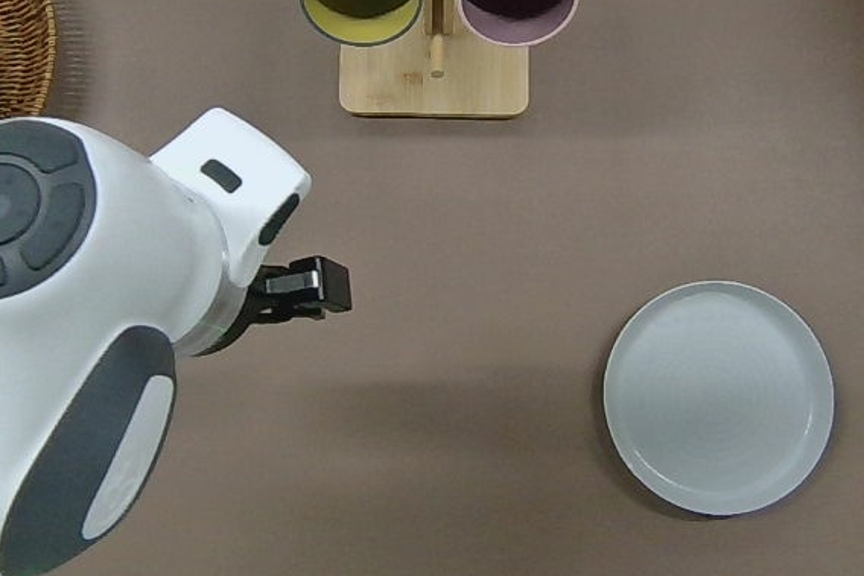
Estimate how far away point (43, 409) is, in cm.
38.4
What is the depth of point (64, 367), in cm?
38.7
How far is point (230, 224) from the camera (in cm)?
50.8
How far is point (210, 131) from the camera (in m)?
0.53
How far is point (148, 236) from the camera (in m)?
0.41
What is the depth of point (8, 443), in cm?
37.9
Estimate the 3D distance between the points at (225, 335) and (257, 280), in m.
0.04
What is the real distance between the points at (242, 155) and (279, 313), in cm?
14.1
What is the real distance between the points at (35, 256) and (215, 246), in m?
0.13
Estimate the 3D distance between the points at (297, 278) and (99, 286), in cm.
22.5
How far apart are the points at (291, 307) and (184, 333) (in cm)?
15.3
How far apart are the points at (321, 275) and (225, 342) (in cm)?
6.8
